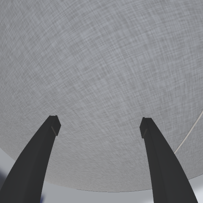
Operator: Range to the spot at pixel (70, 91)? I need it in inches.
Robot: It's roughly 4 inches from the lens.
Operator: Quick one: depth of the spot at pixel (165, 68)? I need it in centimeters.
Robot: Roughly 8 centimeters from the viewpoint.
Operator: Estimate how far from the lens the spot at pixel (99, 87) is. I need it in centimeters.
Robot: About 10 centimeters.
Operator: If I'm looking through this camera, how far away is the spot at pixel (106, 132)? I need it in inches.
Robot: It's roughly 5 inches from the lens.
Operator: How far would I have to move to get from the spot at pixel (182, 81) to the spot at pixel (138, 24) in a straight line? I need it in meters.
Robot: They're about 0.07 meters apart.
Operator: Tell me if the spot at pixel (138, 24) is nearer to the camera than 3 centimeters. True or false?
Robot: false
